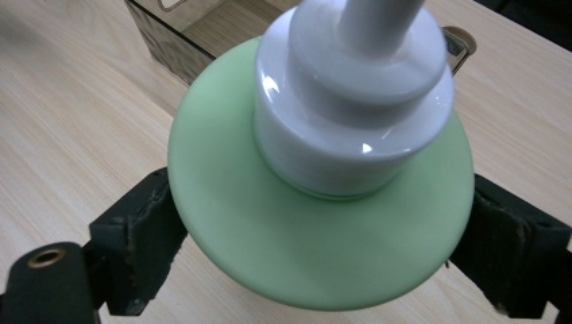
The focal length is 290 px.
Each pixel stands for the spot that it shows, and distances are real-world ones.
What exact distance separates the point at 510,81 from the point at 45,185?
479 mm

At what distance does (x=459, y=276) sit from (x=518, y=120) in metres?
0.185

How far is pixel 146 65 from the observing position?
1.003ft

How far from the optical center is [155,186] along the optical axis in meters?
0.078

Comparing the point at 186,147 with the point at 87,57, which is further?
the point at 87,57

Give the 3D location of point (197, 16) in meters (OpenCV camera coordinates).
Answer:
(-0.100, -0.164, 0.331)

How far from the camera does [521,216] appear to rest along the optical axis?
0.216 ft

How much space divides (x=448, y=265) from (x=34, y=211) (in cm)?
34.2

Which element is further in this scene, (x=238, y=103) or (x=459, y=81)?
(x=459, y=81)

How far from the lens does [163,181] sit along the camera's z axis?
8.0 cm

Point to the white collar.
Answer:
[351, 122]

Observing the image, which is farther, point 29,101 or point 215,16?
point 215,16

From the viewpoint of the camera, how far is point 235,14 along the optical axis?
1.120 ft

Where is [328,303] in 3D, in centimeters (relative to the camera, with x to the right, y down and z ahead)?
(0.9, 3.0, 6.2)

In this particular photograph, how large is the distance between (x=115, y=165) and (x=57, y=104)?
0.092 metres

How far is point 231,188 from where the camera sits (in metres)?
0.069

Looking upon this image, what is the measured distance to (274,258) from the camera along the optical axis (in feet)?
0.212

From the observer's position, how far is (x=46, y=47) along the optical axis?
307mm
